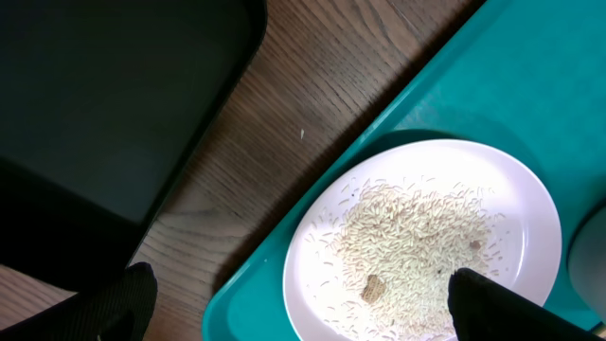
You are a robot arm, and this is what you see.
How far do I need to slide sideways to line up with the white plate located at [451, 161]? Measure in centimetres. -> Right 9.4 centimetres.
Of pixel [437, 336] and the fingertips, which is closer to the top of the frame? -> The fingertips.
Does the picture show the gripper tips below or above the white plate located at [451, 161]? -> Below.
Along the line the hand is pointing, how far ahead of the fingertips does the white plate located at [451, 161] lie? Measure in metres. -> 0.106 metres.
